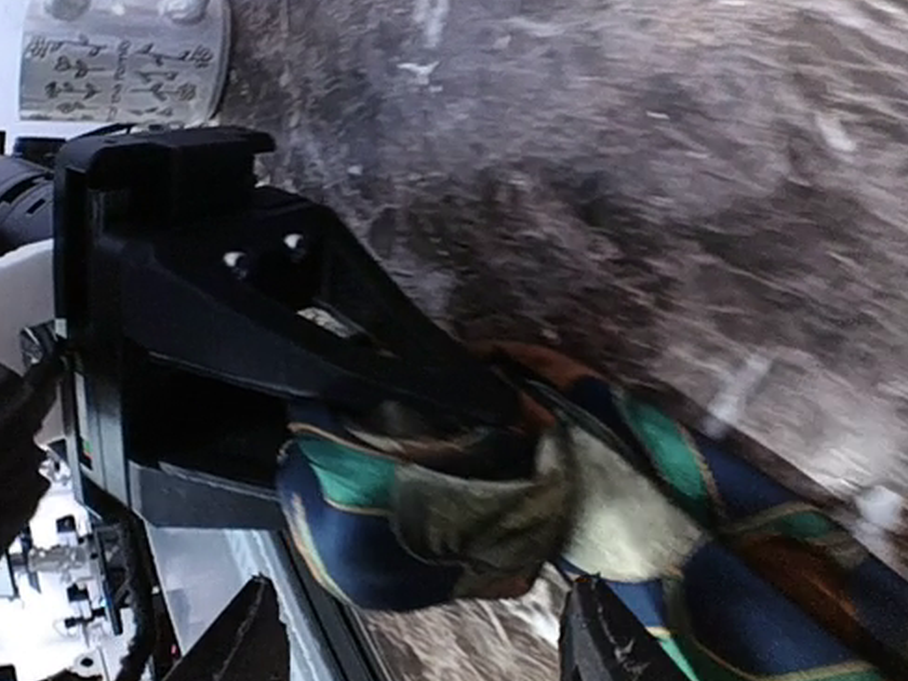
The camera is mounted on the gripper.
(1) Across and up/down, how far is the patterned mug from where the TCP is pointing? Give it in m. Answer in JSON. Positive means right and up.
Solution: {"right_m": -0.159, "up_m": 0.085}
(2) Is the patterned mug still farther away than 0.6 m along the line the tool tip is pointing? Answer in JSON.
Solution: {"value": false}
